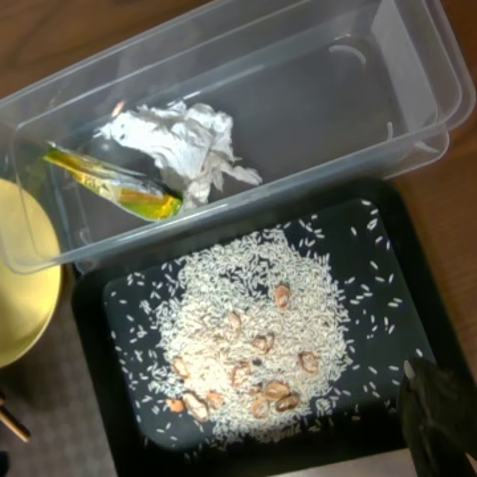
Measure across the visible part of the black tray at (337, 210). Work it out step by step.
Real span: about 28.5 cm
Edge pixels: (96, 390), (439, 298)
Apparent span = sqrt((439 - 96)^2 + (390 - 298)^2) = 355 px
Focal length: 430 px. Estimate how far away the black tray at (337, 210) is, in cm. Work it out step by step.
Distance from the camera = focal length * real span / apparent span = 430 * 28.5 / 355 = 34.5 cm
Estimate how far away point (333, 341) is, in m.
0.341
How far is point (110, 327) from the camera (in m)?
0.391
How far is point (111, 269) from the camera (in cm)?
38.9
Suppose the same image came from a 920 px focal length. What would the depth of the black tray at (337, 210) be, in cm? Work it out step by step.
Distance from the camera = focal length * real span / apparent span = 920 * 28.5 / 355 = 73.9 cm
